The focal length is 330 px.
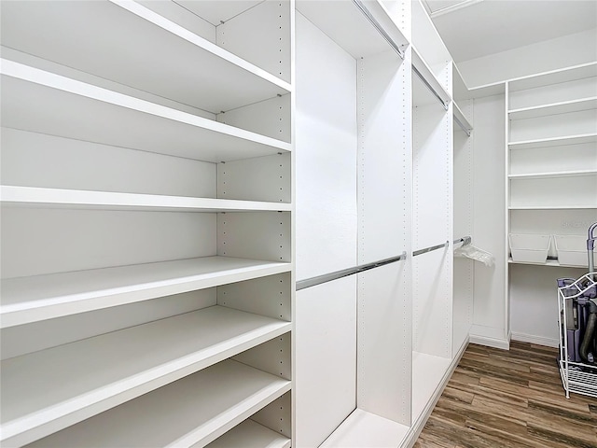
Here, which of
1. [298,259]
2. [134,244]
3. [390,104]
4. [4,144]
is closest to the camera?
[4,144]

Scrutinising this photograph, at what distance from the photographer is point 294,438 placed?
1042 millimetres

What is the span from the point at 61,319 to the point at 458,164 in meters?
3.73

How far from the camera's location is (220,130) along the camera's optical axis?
2.64 ft

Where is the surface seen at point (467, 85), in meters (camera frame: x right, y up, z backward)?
(1.78, 1.46, -3.49)

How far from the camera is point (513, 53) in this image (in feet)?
10.6

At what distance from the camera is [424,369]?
8.36 ft

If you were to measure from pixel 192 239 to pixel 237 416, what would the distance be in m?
0.58

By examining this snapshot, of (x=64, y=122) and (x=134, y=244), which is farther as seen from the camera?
(x=134, y=244)

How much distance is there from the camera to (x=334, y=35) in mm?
1688

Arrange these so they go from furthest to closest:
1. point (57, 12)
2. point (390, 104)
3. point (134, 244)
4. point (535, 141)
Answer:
point (535, 141) → point (390, 104) → point (134, 244) → point (57, 12)

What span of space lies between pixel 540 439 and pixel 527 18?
3062 mm

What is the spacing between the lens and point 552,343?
3215mm

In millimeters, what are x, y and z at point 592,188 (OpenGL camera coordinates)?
(2589, 316, -2918)

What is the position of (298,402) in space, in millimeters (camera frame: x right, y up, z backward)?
(2, -816, -1516)

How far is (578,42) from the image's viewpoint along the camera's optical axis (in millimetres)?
2943

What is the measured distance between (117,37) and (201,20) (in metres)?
0.55

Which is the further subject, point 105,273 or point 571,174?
point 571,174

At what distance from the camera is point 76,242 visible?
0.85 meters

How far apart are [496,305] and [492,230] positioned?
777 mm

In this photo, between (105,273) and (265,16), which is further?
(265,16)

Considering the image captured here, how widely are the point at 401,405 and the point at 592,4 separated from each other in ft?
10.6

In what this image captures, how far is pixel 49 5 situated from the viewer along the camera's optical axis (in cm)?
60
